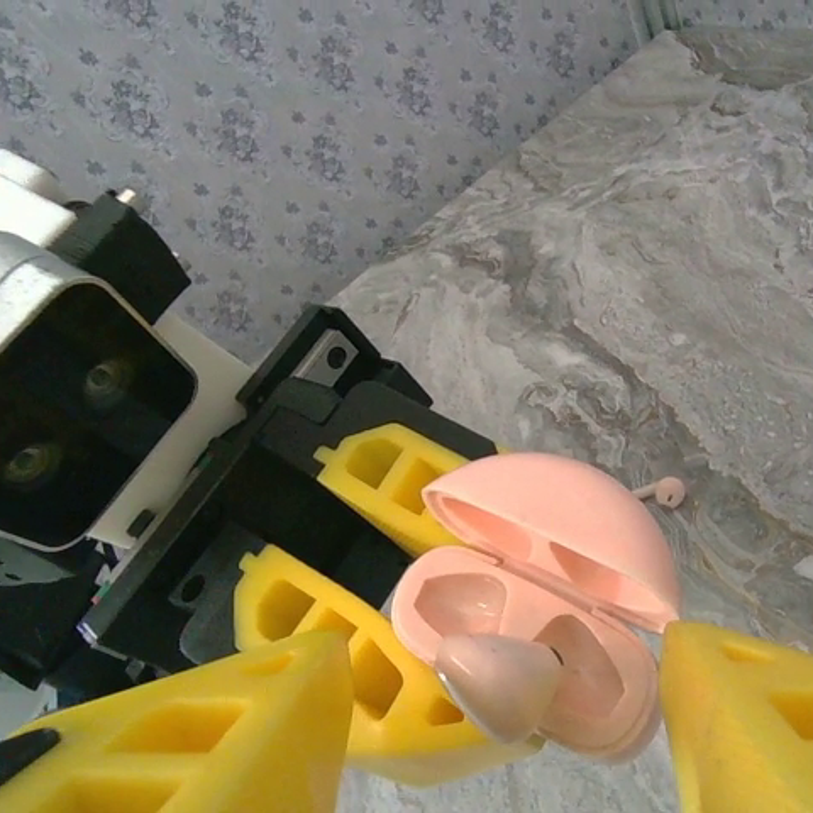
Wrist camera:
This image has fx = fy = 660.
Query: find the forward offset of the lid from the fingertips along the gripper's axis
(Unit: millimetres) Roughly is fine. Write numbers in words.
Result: Nineteen millimetres
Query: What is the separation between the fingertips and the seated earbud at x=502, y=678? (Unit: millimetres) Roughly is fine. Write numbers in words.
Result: Three millimetres
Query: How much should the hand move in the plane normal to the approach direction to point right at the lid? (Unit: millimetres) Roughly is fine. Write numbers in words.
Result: Seven millimetres to the right, twelve millimetres up
